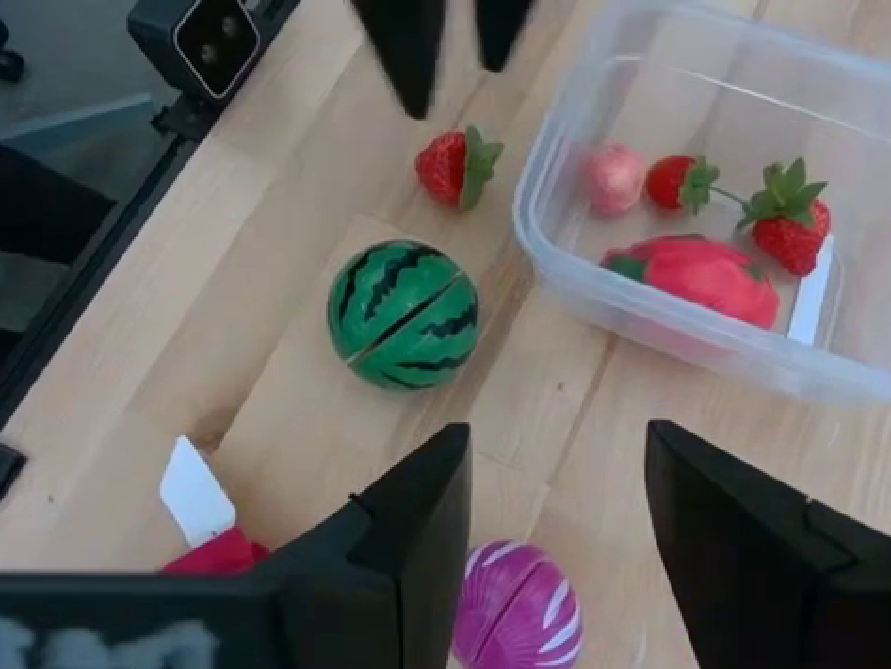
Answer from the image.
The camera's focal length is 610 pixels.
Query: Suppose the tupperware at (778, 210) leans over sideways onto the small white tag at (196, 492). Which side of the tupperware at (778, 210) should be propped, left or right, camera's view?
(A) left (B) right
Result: A
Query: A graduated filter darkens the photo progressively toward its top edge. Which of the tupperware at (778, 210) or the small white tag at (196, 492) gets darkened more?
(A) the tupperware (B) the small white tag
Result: A
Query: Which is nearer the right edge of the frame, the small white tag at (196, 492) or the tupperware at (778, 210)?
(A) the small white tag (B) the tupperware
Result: B
